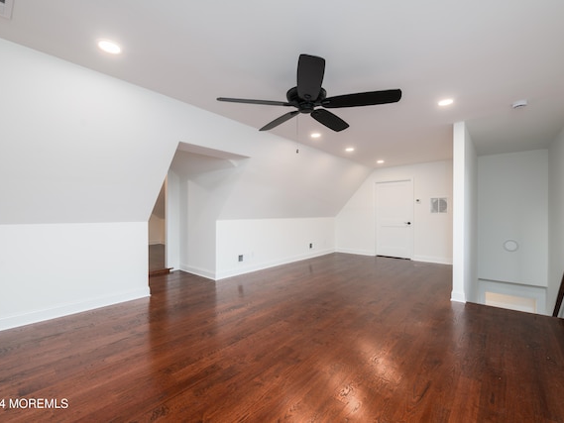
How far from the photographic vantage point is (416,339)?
2.48 m

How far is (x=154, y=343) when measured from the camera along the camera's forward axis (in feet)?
8.02

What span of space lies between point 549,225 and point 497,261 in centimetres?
115

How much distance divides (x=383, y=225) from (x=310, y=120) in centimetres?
434

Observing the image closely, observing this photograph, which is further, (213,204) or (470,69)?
(213,204)

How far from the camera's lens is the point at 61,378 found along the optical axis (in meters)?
1.94

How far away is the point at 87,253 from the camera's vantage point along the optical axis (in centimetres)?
327

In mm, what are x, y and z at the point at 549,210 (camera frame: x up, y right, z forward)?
(16, 5020, 4971)

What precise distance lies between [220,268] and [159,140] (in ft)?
7.92

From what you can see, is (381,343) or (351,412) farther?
(381,343)

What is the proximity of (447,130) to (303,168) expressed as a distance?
7.87ft

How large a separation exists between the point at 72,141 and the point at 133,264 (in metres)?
1.72

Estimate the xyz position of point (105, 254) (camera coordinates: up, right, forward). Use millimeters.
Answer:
(-534, -2202, 3414)

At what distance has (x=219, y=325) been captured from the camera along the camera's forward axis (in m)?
2.81

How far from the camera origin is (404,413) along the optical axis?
1.56 m

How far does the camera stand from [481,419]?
1.51m

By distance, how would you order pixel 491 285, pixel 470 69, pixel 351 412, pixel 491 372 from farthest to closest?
pixel 491 285 > pixel 470 69 > pixel 491 372 > pixel 351 412

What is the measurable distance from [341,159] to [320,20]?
4170mm

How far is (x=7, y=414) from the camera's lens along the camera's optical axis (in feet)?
5.24

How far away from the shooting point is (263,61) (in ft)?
7.27

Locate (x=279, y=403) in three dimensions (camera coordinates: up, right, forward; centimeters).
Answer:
(-118, -2, 166)

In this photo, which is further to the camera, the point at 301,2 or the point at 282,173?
the point at 282,173

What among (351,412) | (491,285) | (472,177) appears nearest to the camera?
(351,412)
